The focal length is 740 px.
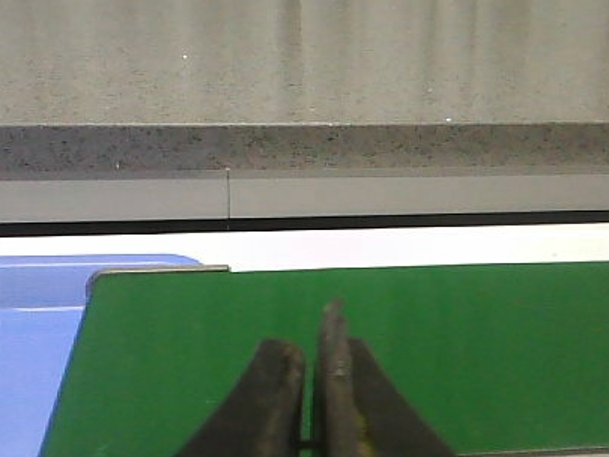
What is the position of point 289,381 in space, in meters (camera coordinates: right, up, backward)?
(-0.002, -0.021, -0.101)

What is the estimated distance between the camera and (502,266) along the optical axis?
43.8 centimetres

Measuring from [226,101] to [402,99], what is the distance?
15.3 centimetres

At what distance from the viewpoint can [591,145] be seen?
60.1 cm

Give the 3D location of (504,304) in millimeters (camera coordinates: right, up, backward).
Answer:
(110, -42, -404)

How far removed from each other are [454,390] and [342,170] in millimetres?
282

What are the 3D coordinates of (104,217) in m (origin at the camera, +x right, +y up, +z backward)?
(-0.162, 0.009, -0.600)

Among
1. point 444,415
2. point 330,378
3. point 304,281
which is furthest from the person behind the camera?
point 304,281

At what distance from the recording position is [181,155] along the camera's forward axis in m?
0.571

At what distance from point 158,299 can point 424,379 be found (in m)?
0.150

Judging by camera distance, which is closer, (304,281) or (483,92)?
(304,281)

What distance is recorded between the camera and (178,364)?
35.8 centimetres

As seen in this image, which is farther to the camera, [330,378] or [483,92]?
[483,92]

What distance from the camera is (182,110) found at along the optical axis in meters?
0.587

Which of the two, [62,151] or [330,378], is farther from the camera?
[62,151]

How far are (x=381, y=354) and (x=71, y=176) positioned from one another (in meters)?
0.317

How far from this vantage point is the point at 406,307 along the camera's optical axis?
40.0 centimetres

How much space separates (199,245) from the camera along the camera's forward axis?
596mm

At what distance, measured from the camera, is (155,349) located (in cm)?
36.6

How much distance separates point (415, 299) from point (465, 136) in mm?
223

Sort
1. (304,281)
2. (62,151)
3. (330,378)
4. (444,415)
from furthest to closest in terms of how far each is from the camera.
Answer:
(62,151) → (304,281) → (444,415) → (330,378)

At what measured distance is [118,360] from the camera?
35.9 cm

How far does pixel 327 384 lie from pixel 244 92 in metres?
0.556
